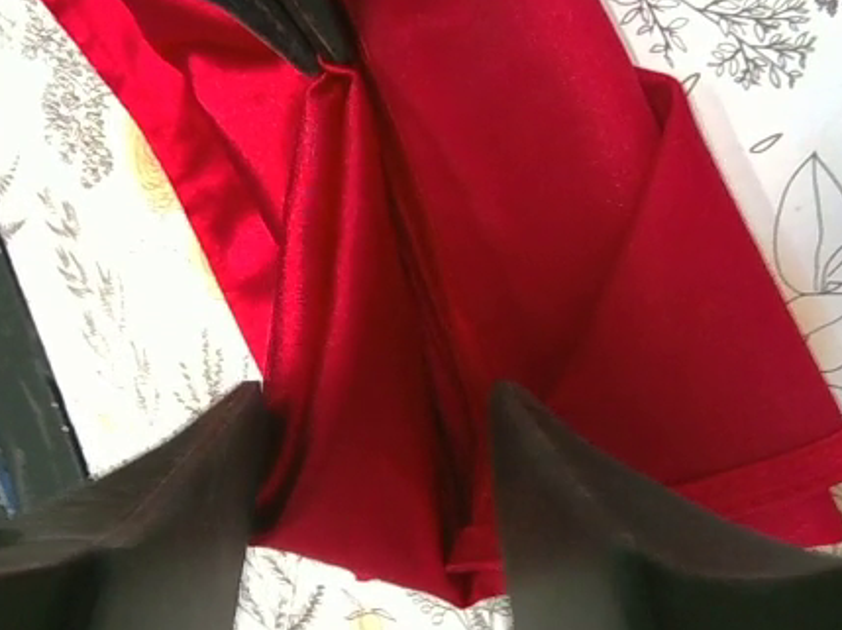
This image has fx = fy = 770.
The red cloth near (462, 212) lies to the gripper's right.
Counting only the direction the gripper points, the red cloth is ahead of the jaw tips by 1.9 inches.
